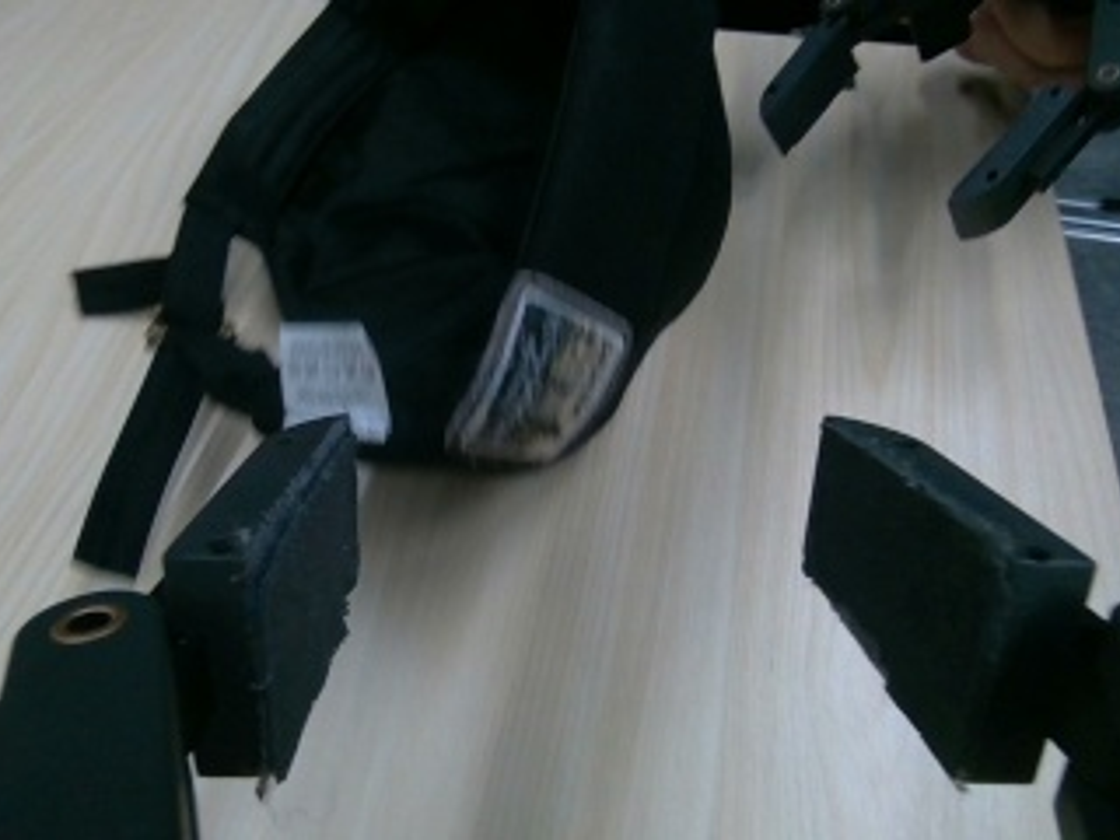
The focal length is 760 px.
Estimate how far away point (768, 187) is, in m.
0.298
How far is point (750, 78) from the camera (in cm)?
33.9
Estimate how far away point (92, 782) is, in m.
0.050
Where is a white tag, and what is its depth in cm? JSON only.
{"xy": [540, 390], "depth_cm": 13.9}
